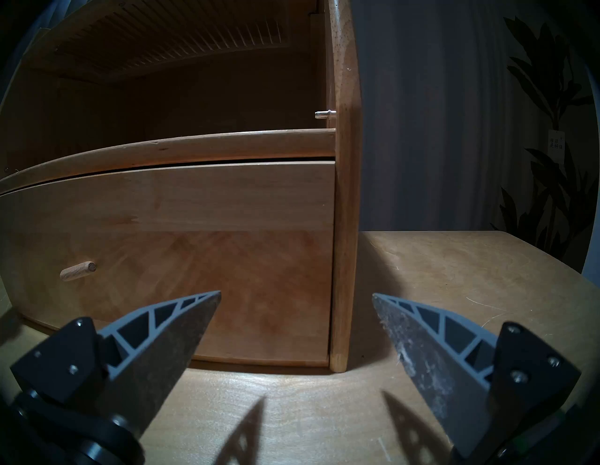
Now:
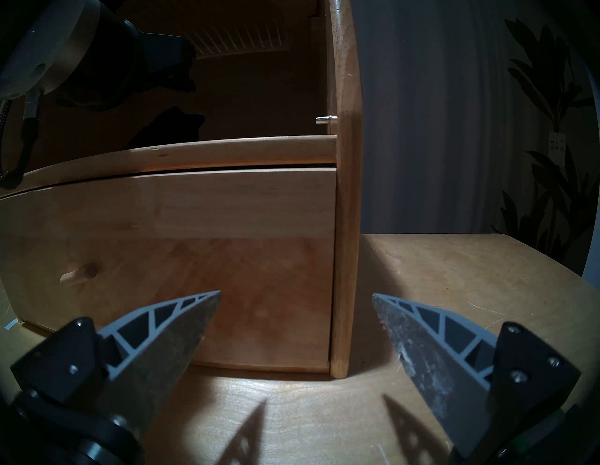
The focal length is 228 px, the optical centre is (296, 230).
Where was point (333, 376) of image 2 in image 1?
[332, 370]
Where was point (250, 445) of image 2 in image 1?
[248, 442]
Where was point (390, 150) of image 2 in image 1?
[390, 148]
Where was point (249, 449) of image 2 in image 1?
[247, 446]
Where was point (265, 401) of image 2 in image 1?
[265, 395]
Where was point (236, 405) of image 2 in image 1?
[235, 399]
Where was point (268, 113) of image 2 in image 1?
[267, 110]
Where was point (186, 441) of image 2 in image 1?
[185, 435]
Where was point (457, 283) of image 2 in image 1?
[456, 279]
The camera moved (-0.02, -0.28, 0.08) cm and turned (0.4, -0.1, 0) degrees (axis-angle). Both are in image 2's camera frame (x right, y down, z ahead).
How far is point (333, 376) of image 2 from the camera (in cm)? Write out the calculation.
Match in image 1: (332, 370)
Lens distortion: too large to triangulate
Estimated depth ≈ 16.2 cm
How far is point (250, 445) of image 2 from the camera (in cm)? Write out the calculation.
Match in image 1: (248, 442)
Lens distortion: too large to triangulate
Estimated depth ≈ 11.3 cm
